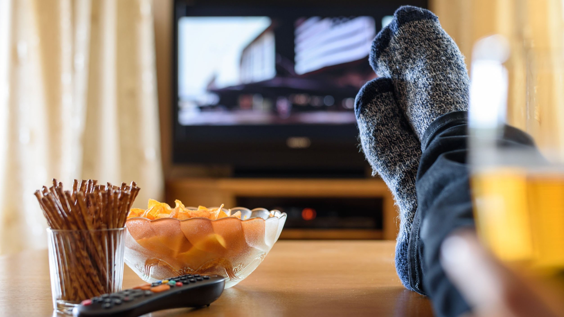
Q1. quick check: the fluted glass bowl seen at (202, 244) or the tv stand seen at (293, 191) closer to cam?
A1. I'd say the fluted glass bowl.

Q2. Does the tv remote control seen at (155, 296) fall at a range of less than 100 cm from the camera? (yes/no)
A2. Yes.

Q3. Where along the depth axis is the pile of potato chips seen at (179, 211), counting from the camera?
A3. 91.5 cm.

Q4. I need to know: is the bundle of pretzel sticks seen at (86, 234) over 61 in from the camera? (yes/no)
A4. No.

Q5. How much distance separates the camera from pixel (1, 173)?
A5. That's 207.4 cm.

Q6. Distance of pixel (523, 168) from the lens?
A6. Around 60.8 cm.

